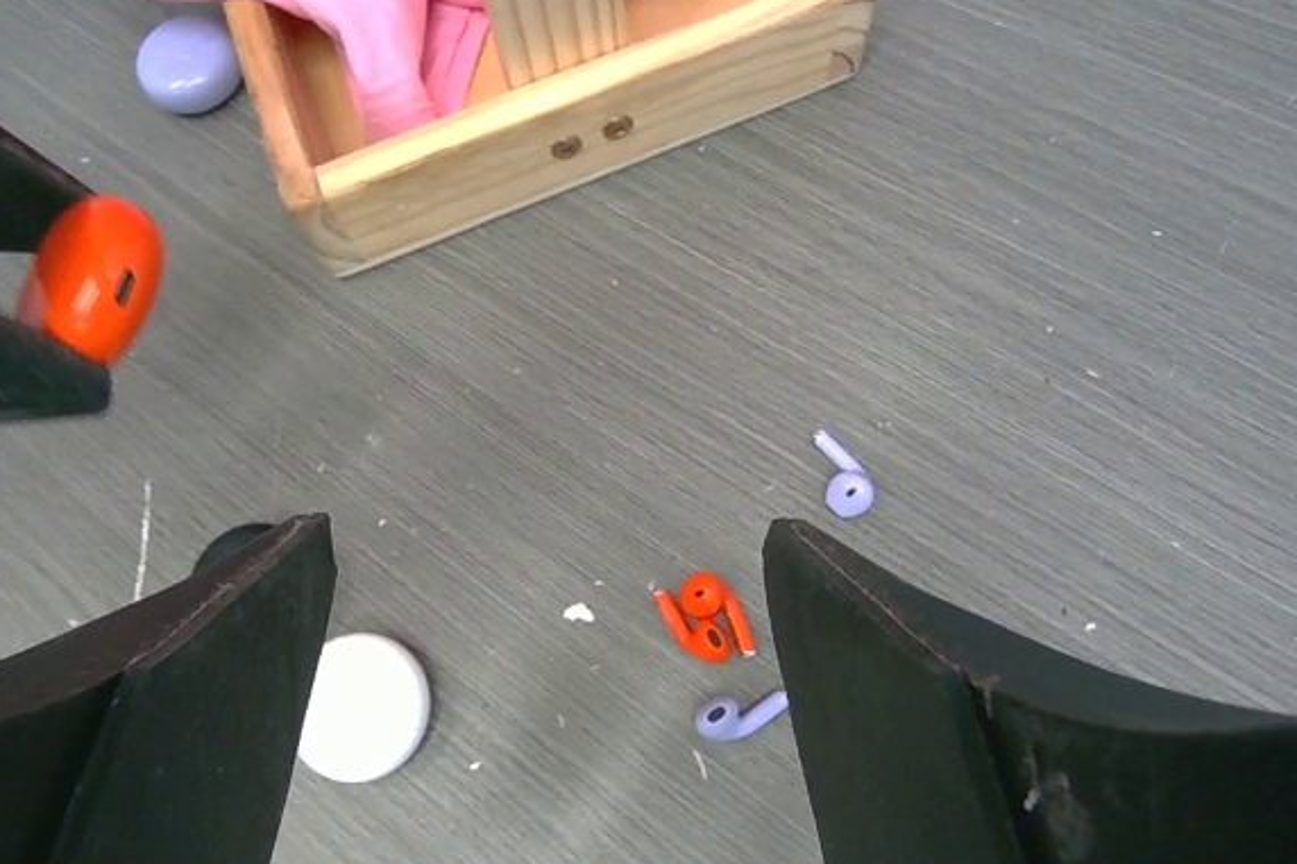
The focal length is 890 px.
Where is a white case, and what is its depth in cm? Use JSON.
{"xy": [366, 704], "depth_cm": 30.2}
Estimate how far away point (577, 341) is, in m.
0.351
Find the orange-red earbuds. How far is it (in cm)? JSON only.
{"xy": [701, 615], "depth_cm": 30.3}
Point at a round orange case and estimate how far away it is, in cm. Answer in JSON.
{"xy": [91, 280], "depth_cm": 20.5}
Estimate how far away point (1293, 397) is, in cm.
30.6
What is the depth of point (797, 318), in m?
0.341
